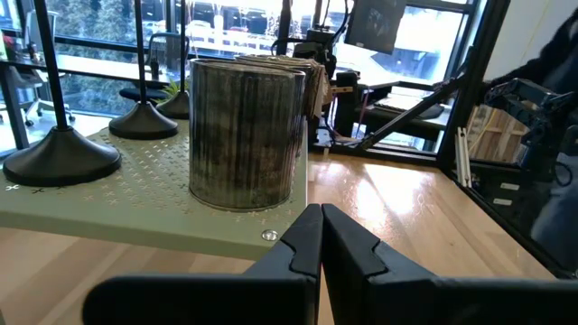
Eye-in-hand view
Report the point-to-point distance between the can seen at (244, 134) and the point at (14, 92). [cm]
327.3 centimeters

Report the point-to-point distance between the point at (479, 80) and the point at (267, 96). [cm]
69.6 centimeters

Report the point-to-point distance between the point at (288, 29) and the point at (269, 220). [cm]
120.1 centimeters

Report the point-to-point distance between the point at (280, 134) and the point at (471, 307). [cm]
15.7 centimeters

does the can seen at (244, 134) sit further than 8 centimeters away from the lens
Yes

